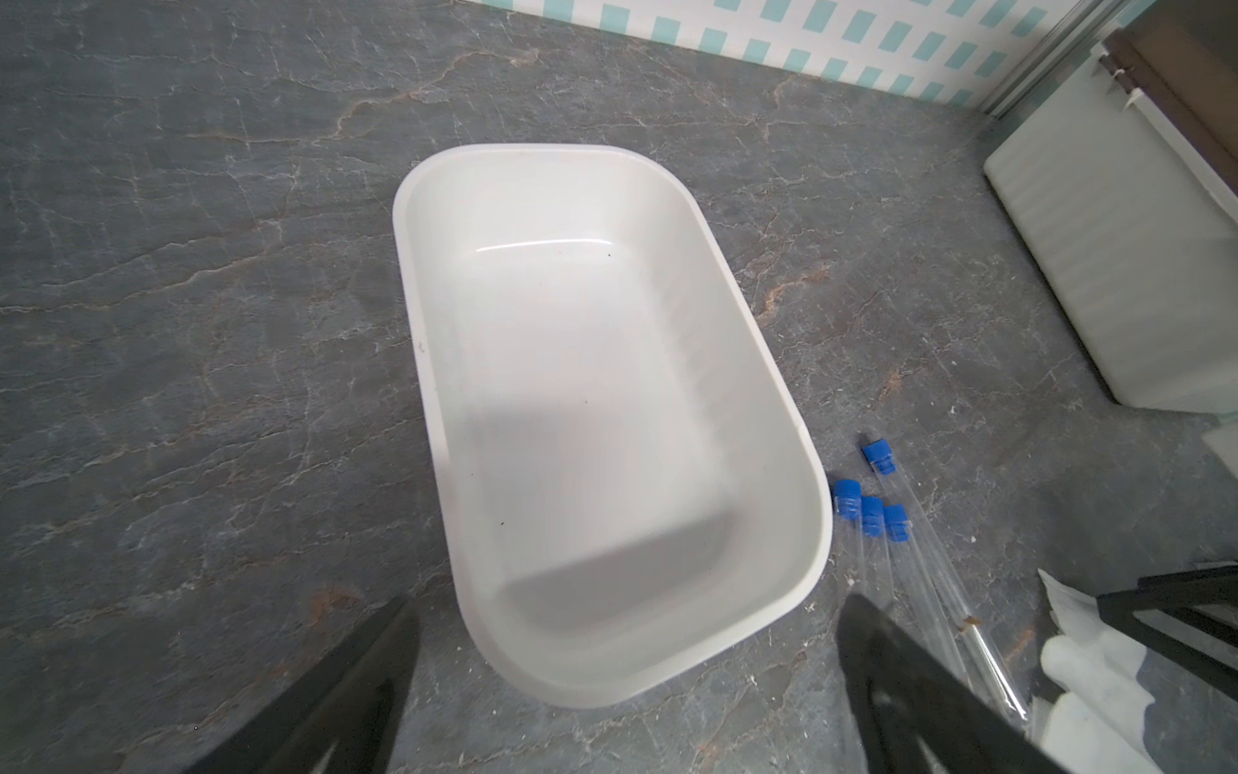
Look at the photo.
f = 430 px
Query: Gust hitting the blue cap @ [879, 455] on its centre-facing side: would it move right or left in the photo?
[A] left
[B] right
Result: B
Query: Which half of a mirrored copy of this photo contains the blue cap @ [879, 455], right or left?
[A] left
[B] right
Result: A
